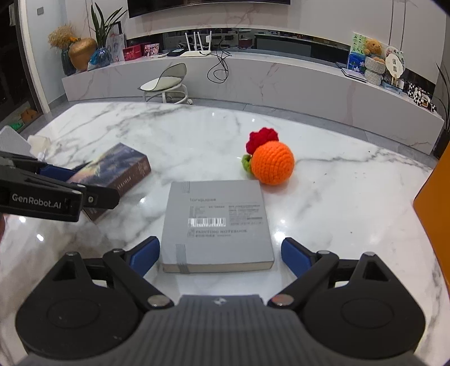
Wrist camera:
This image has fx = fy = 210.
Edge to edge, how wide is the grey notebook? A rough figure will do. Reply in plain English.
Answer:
8 cm
